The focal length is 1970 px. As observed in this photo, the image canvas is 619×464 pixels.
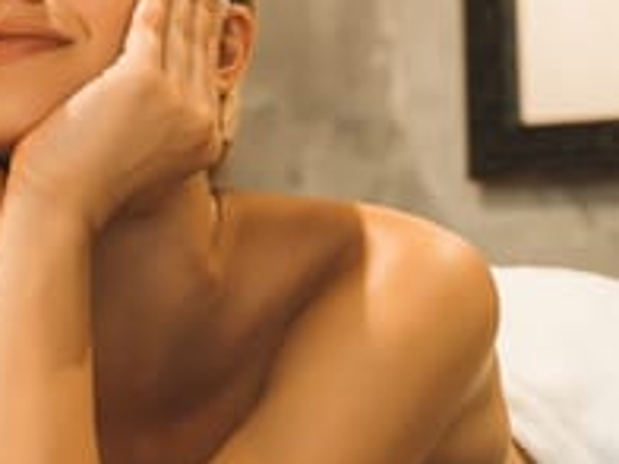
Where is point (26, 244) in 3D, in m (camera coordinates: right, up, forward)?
(-0.18, -0.01, 1.29)

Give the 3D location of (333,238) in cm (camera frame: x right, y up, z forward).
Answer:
(2, 0, 148)

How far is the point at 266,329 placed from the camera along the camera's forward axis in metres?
1.47

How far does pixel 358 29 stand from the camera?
11.0 ft

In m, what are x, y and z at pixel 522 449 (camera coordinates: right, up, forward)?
(0.21, -0.22, 1.94)

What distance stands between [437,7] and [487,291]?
6.06 ft

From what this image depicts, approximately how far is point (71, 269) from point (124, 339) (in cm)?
16

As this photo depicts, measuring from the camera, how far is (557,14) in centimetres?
312

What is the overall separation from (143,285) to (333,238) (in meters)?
0.15

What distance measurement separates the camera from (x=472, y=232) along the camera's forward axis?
320 cm

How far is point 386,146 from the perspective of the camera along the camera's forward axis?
331 centimetres

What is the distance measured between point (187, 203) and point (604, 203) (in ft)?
5.75

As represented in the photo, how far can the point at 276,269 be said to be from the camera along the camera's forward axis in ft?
4.82

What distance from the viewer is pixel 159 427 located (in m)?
1.50

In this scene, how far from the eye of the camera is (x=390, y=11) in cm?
332

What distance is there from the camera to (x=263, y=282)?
1.46m

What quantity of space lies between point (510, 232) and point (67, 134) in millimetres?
1923
